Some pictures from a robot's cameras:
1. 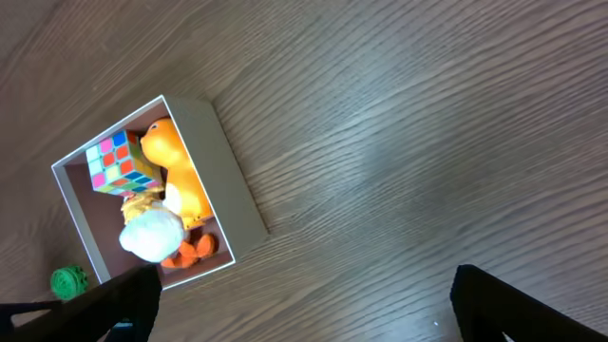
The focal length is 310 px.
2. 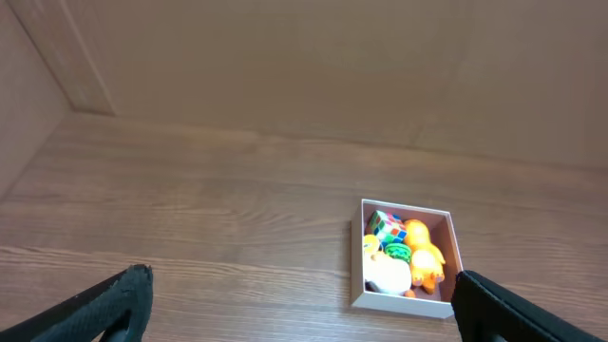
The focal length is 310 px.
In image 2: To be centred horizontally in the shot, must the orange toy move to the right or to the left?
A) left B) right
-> A
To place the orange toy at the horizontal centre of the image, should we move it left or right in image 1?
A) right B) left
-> A
